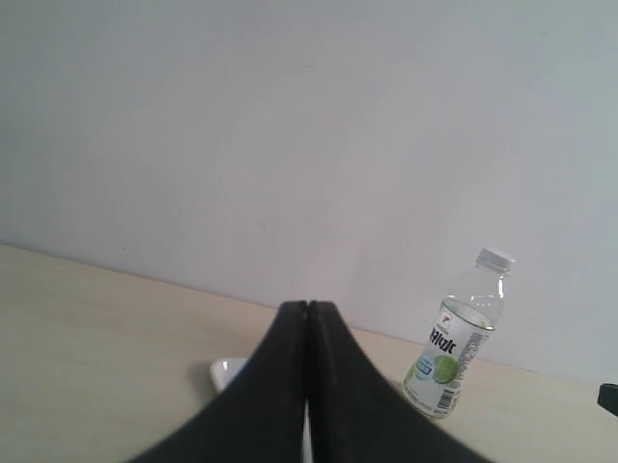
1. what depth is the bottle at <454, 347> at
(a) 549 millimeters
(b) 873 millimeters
a
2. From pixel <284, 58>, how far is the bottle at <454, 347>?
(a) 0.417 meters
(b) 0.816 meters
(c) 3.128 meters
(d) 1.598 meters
a
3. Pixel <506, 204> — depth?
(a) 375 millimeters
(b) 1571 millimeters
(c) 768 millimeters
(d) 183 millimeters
c
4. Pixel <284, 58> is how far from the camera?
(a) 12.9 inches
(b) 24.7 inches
b
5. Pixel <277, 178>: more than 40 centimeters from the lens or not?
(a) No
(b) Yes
b
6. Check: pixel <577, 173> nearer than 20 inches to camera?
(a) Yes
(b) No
b
